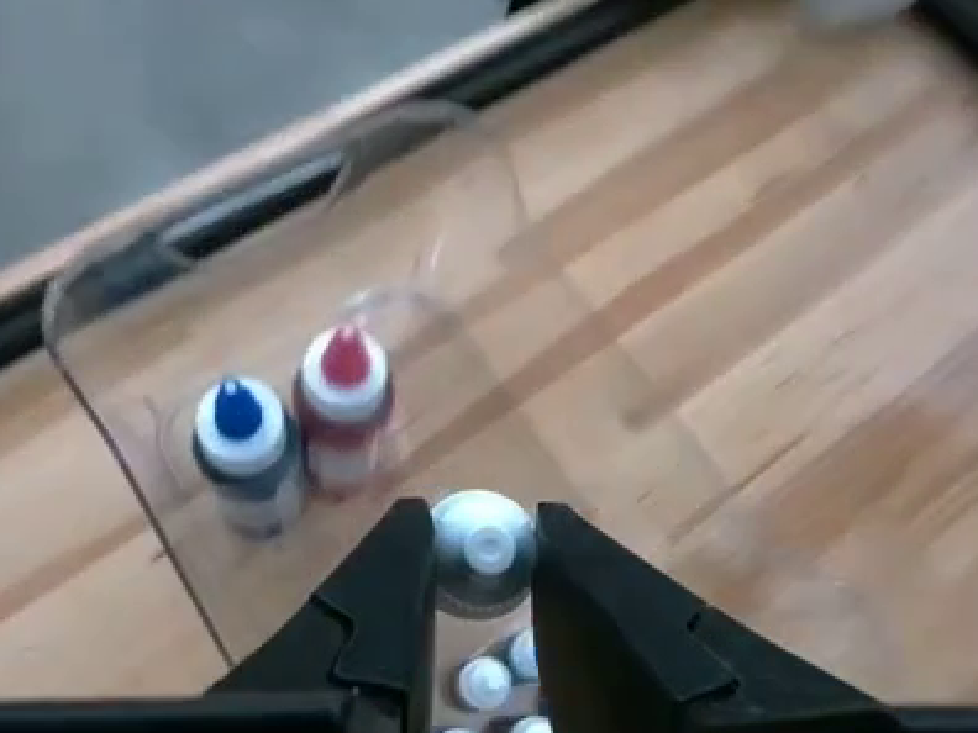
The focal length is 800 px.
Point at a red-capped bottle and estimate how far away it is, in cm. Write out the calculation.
Pixel: (346, 376)
Opposite edges: (297, 410), (391, 410)
Size in pixels = 391 - 297 = 94 px
Actual size ≈ 3.3 cm
Depth = focal length × actual size / size in pixels = 800 × 3.3 / 94 = 28.1 cm
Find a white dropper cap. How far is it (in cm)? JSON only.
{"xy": [527, 731], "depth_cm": 28.2}
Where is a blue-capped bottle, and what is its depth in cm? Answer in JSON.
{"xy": [248, 445], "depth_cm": 24.6}
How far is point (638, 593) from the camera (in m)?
0.078
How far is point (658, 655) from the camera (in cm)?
6.6
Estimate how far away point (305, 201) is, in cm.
39.1
